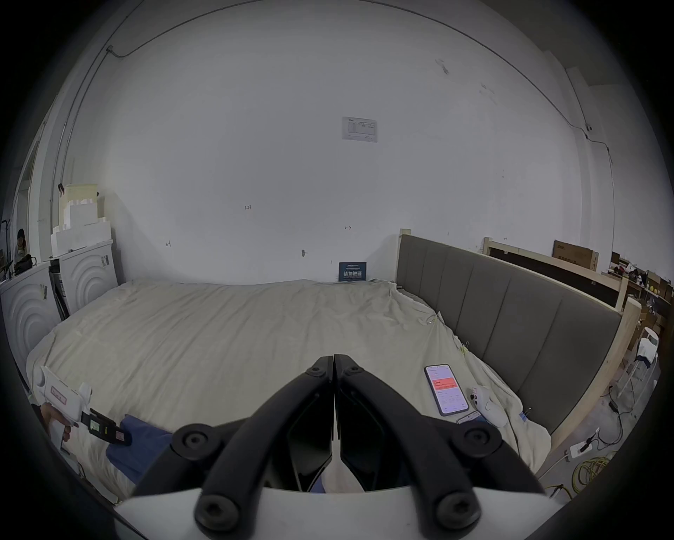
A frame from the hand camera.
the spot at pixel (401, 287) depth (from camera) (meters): 1.056
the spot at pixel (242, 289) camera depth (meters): 1.041
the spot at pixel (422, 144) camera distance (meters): 1.090
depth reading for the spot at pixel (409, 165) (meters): 1.125
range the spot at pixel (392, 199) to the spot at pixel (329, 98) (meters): 0.776
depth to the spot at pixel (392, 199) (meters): 1.175
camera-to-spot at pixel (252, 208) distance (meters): 1.082
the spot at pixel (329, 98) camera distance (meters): 0.944
